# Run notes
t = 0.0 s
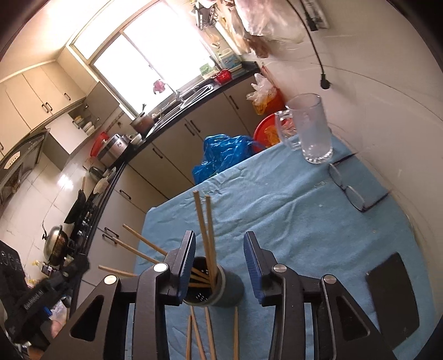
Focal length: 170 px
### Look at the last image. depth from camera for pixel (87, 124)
142.7cm

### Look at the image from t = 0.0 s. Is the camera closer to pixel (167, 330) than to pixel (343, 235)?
no

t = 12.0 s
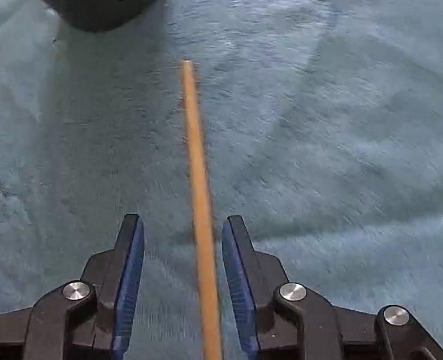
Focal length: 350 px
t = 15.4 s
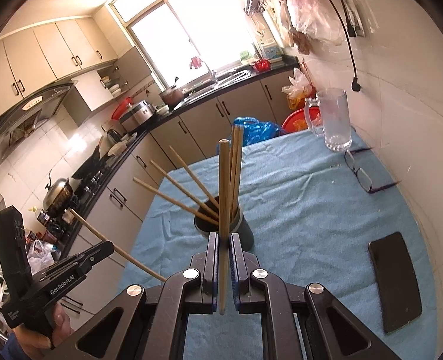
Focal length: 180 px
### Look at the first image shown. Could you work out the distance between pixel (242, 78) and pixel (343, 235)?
122.5cm

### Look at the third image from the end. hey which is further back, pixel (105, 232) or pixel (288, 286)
pixel (105, 232)

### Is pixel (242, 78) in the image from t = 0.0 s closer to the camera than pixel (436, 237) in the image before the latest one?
no

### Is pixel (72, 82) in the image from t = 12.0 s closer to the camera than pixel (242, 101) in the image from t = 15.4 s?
yes

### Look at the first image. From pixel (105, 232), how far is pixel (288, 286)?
123.3cm

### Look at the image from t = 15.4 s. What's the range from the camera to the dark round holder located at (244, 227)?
29.8cm

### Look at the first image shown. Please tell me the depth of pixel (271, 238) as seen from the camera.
31.4cm

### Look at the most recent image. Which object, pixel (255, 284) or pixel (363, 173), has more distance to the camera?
pixel (363, 173)

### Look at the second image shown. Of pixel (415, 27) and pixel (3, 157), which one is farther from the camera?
pixel (3, 157)

